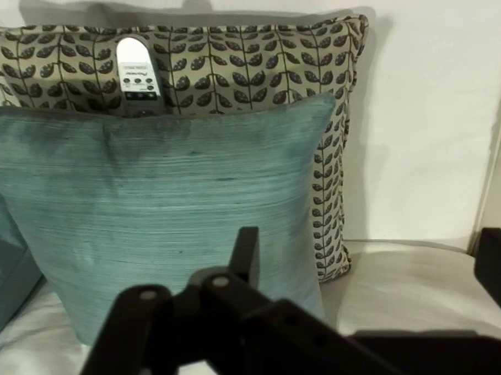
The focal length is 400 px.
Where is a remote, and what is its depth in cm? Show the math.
Position in the image: (143, 101)
Endpoints: (120, 80), (157, 72)
Size in pixels = sqrt((157 - 120)**2 + (80 - 72)**2) = 38 px
Physical size ~ 4.1 cm
Depth = focal length * physical size / size in pixels = 400 * 4.1 / 38 = 43.2 cm
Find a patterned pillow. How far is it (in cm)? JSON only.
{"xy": [233, 68], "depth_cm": 46.6}
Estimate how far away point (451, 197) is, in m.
0.723
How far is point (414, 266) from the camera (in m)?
0.746
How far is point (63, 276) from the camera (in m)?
0.444
